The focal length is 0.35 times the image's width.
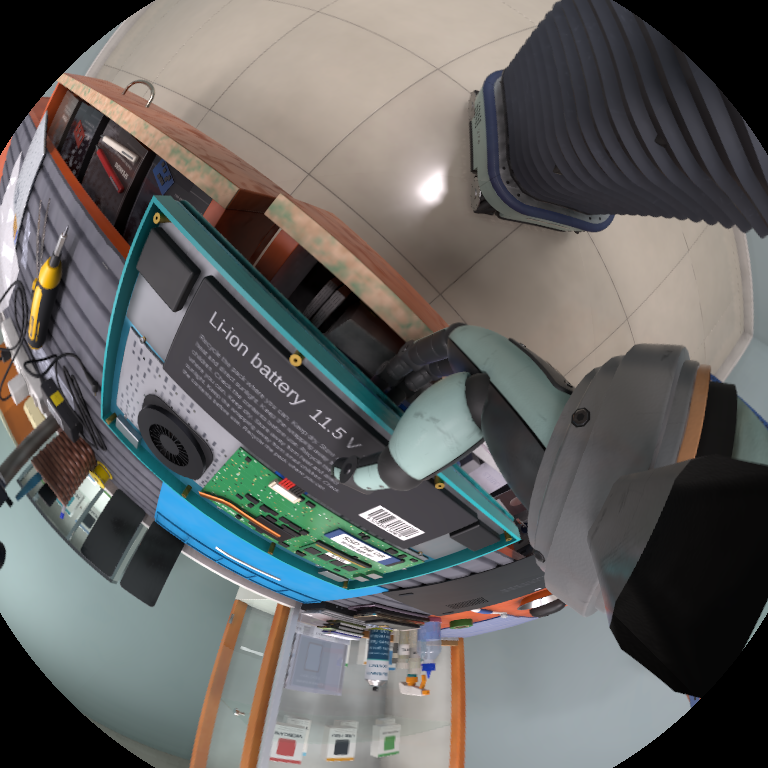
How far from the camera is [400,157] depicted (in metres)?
0.63

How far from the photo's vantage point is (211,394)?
140mm

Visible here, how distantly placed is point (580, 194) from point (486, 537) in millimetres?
584

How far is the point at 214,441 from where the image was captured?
169mm

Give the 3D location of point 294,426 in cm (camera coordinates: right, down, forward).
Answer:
(-5.1, 2.4, 14.6)

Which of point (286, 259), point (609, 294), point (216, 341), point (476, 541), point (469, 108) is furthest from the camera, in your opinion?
point (609, 294)

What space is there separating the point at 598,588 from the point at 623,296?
4.118 ft

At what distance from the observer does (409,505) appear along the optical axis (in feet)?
0.58

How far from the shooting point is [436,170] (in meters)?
0.64

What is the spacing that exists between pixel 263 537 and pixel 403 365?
0.820 feet

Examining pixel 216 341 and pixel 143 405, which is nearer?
pixel 216 341

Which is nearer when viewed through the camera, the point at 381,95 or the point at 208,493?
the point at 208,493

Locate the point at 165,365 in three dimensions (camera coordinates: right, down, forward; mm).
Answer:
(-140, -12, 133)

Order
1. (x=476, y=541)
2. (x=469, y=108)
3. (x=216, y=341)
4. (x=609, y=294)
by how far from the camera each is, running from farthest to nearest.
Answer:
(x=609, y=294) > (x=469, y=108) > (x=476, y=541) > (x=216, y=341)

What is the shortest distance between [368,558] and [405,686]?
2.221 ft

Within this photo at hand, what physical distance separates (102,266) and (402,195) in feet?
2.65

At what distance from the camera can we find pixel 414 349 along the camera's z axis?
0.14 m

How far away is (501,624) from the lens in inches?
22.26

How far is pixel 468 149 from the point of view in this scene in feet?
1.94

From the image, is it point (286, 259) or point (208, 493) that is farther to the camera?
point (208, 493)

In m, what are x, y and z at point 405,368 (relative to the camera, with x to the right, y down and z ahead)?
(0.012, -0.009, 0.154)

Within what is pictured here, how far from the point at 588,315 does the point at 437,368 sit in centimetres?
104.7

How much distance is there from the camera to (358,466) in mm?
109
